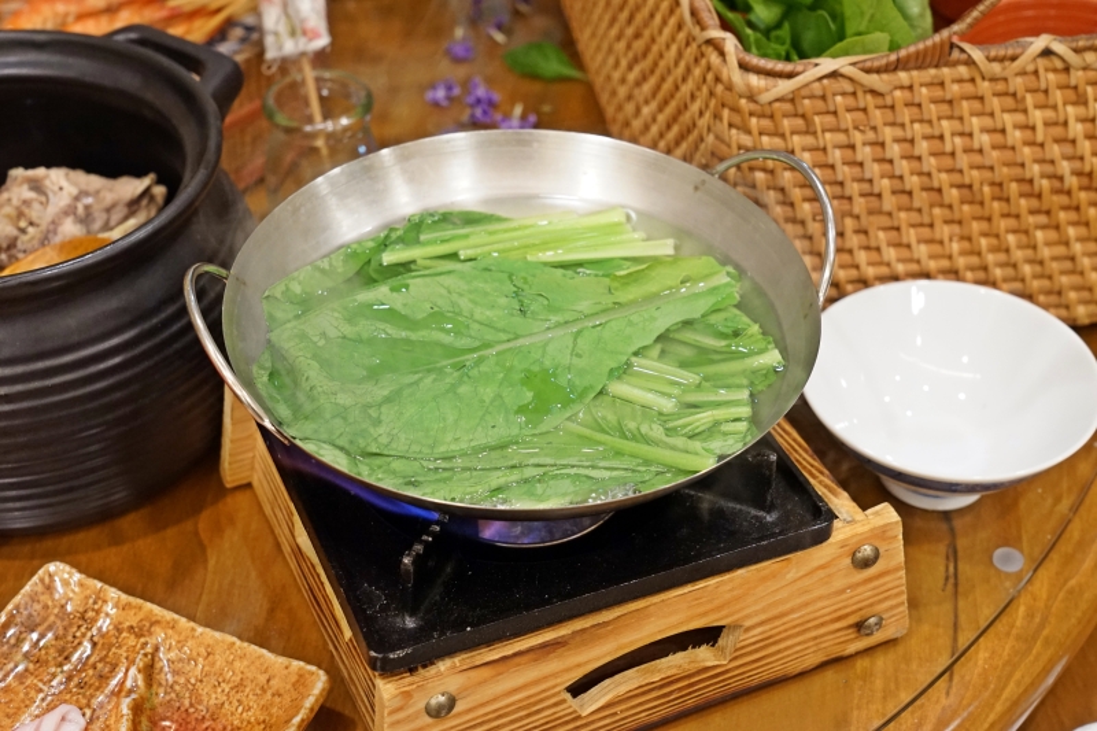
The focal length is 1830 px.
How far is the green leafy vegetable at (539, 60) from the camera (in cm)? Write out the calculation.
Edges: (503, 56), (586, 78)
Actual size ~ 5.5 cm
Apparent size = sqrt((586 - 503)**2 + (78 - 56)**2) = 86 px
Distance = focal length * actual size / apparent size = 1830 * 5.5 / 86 = 117.0 cm
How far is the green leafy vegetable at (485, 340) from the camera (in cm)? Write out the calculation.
Edges: (251, 373), (785, 363)
Actual size ~ 22.6 cm
Apparent size = sqrt((785 - 251)**2 + (373 - 363)**2) = 534 px
Distance = focal length * actual size / apparent size = 1830 * 22.6 / 534 = 77.4 cm
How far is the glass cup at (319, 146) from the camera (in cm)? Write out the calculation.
Edges: (284, 78), (283, 200)
Actual size ~ 7.1 cm
Apparent size = sqrt((284 - 283)**2 + (200 - 78)**2) = 122 px
Distance = focal length * actual size / apparent size = 1830 * 7.1 / 122 = 106.5 cm
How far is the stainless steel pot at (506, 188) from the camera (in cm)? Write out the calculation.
Edges: (182, 294), (817, 351)
Actual size ~ 29.5 cm
Apparent size = sqrt((817 - 182)**2 + (351 - 294)**2) = 638 px
Distance = focal length * actual size / apparent size = 1830 * 29.5 / 638 = 84.6 cm
